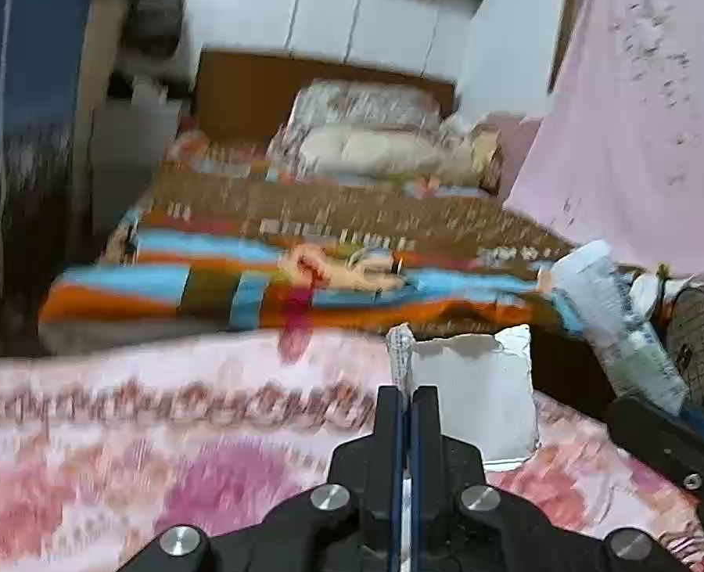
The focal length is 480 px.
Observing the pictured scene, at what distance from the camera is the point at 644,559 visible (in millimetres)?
56

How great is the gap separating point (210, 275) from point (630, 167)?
1.368 meters

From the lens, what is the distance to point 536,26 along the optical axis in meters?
1.900

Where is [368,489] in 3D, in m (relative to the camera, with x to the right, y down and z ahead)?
(0.002, 0.037, 0.081)

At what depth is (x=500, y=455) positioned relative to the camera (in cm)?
12.1

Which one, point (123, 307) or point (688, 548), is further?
point (123, 307)

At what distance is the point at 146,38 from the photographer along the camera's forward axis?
207.4 cm

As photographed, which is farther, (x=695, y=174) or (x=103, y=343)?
(x=695, y=174)

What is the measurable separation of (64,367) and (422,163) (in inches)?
76.30

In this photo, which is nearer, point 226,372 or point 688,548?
point 688,548

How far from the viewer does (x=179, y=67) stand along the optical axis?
2.251 m

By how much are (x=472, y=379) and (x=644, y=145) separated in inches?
61.33

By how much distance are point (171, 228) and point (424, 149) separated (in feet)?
4.694

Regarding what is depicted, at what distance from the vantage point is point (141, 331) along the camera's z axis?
22.63 inches

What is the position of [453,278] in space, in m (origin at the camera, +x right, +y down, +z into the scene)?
(0.205, -0.016, 0.962)

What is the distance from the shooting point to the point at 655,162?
1261mm

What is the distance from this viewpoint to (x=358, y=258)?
1022mm

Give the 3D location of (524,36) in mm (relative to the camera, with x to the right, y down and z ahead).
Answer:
(804, -1213, 1993)

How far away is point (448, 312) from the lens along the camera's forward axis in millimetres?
748

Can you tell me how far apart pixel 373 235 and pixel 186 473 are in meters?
1.019

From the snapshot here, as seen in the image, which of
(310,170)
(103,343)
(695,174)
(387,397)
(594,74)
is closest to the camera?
(387,397)

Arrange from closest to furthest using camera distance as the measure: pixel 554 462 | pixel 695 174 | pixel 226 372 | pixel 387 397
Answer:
1. pixel 387 397
2. pixel 554 462
3. pixel 226 372
4. pixel 695 174

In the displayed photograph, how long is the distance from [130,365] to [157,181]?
4.090 feet
